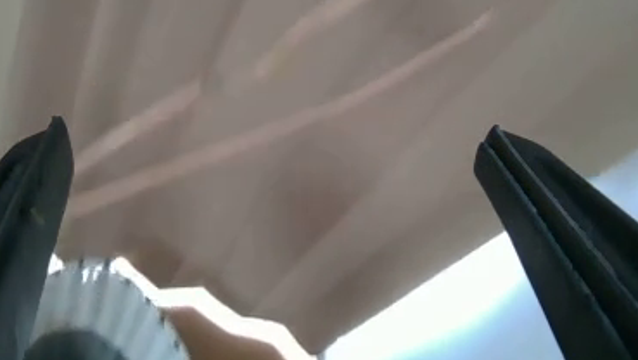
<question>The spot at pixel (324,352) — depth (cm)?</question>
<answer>The z-distance from the camera to the spot at pixel (324,352) is 124.3 centimetres.</answer>
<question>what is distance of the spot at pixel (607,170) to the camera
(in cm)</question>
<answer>From the lens, the spot at pixel (607,170) is about 83.6 centimetres away.</answer>
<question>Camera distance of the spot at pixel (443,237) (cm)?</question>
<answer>Measured from the camera, the spot at pixel (443,237) is 99.4 centimetres away.</answer>
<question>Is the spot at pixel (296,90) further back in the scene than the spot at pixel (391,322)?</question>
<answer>No.</answer>
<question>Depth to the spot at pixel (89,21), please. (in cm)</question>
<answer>The distance from the camera to the spot at pixel (89,21) is 69.1 centimetres.</answer>
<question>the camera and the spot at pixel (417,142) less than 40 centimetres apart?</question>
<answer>No.</answer>
